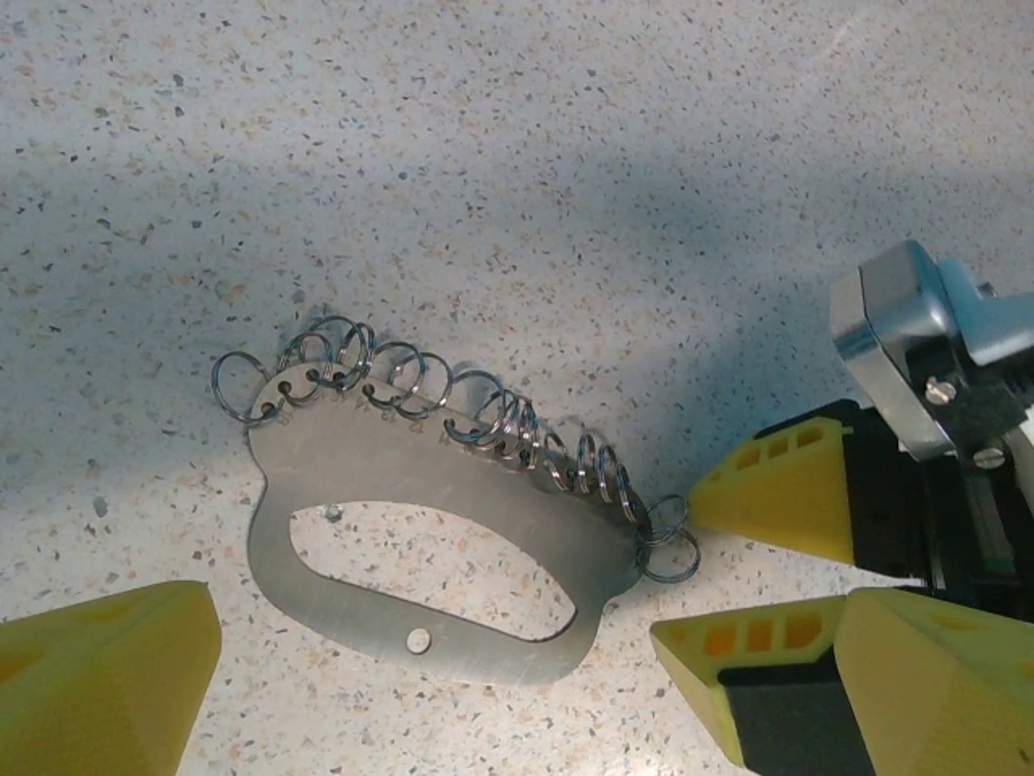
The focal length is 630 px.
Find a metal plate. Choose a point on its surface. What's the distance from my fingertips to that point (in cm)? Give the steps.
Where the fingertips would meet: pixel (525, 618), depth ≈ 9.3 cm
Metal plate: pixel (328, 451), depth ≈ 20.3 cm
Ahead = object depth − fingertip depth = 20.3 − 9.3 = 11.0 cm
Right of the fingertips ≈ -6.2 cm
Down from the fingertips ≈ -1.3 cm
Distance = √(ahead² + right² + down²) = √(11.0² + (-6.2)² + (-1.3)²) = 12.7 cm
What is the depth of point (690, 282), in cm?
28.0
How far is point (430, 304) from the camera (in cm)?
22.9
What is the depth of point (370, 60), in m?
0.24
